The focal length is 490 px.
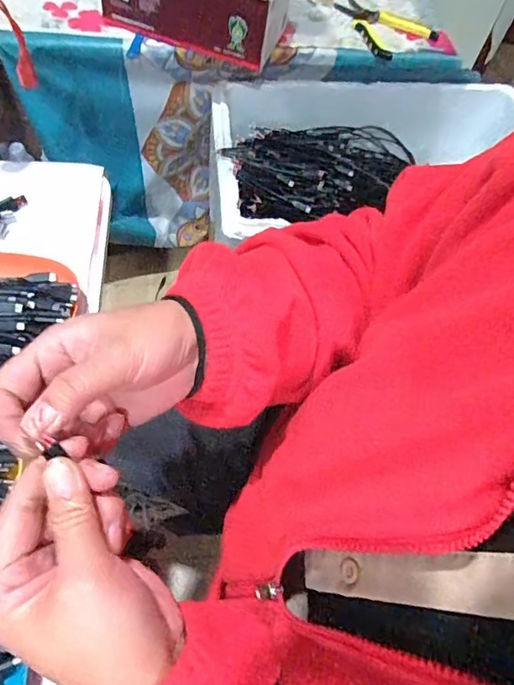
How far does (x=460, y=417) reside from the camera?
0.730ft

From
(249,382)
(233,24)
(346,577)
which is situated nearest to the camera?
(346,577)

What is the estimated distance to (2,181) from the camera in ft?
1.779

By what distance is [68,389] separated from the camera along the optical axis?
231 millimetres

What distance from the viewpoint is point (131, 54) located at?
0.691 metres

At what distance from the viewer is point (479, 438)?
0.206 metres

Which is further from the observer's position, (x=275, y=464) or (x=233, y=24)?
(x=233, y=24)

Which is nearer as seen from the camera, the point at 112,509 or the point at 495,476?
the point at 495,476

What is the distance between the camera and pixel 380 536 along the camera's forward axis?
221mm

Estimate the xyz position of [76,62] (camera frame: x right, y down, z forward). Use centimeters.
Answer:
(-26.7, -41.2, 69.9)

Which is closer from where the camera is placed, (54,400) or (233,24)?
(54,400)

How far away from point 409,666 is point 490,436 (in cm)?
10.4

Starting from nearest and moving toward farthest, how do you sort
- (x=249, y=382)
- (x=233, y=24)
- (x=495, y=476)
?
(x=495, y=476)
(x=249, y=382)
(x=233, y=24)

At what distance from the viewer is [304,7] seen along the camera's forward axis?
0.763 m

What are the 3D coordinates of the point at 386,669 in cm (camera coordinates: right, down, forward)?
(5.5, 14.1, 22.2)

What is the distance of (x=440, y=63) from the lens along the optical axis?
0.804 metres

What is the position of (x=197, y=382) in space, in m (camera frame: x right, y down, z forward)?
(-0.037, 0.024, 0.302)

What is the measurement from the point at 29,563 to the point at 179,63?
721 millimetres

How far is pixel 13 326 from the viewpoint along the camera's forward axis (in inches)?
16.11

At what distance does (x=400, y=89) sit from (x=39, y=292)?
0.697m

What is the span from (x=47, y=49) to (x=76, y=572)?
72.4cm

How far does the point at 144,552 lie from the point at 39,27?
82.9cm

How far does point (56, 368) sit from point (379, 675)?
0.692 ft
